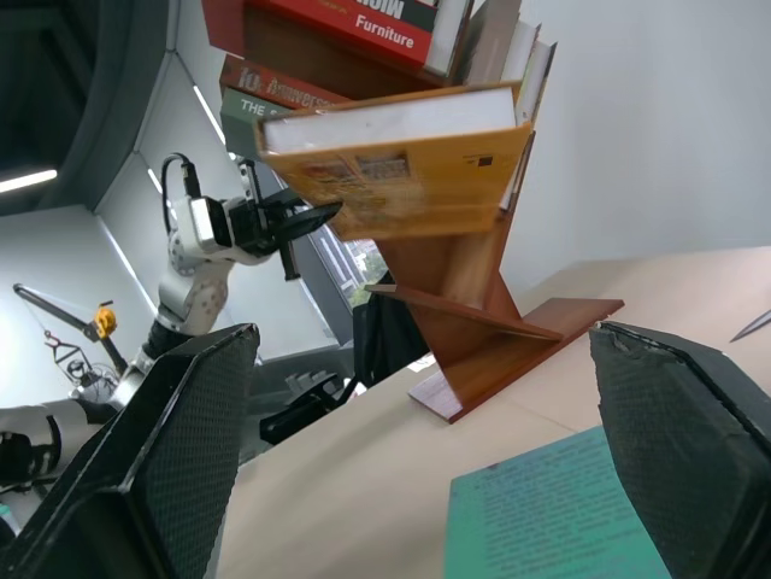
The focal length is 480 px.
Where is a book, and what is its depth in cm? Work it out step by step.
Location: (422, 163)
Endpoints: (282, 177), (521, 154)
Size in the image = sqrt((521 - 282)^2 + (177 - 154)^2) = 240 px
Actual size: about 17.6 cm
Distance from the camera = focal length * actual size / size in the image = 480 * 17.6 / 240 = 35.2 cm
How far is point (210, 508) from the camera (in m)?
0.075
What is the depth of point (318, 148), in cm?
32.0
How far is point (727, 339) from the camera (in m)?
0.416
